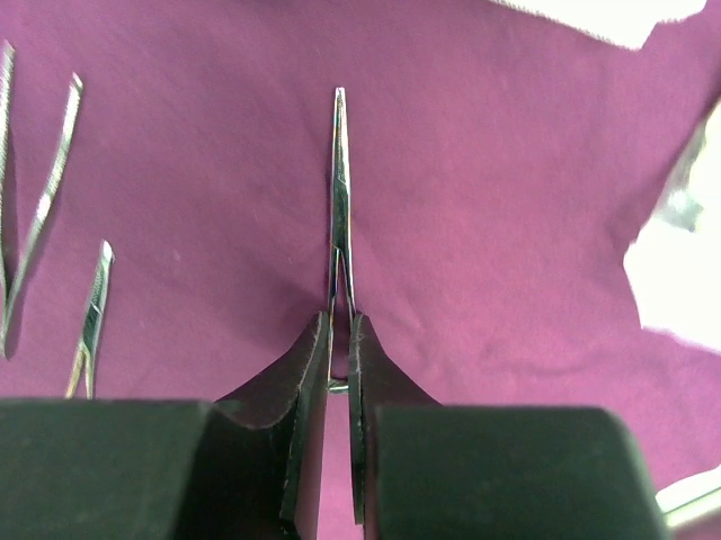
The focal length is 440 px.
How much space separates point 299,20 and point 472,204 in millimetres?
67

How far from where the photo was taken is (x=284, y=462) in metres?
0.07

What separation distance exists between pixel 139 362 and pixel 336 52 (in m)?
0.12

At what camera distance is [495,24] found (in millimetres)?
106

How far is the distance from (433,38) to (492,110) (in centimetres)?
2.4

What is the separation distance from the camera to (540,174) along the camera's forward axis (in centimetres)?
12.4

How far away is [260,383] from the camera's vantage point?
8.8cm

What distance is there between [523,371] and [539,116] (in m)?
0.09

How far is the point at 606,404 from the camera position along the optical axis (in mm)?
167

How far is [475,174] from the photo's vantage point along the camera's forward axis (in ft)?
0.41

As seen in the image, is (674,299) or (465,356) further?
(465,356)

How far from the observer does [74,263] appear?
0.14 meters

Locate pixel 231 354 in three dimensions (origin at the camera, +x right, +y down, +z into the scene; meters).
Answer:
(-0.045, 0.027, 0.155)

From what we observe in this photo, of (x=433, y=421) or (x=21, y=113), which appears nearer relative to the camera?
(x=433, y=421)

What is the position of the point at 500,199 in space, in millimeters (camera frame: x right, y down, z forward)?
(41, -22, 128)

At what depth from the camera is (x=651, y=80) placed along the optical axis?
0.11 meters

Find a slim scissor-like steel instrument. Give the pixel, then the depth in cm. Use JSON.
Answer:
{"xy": [338, 192], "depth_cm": 12.6}

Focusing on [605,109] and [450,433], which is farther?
[605,109]
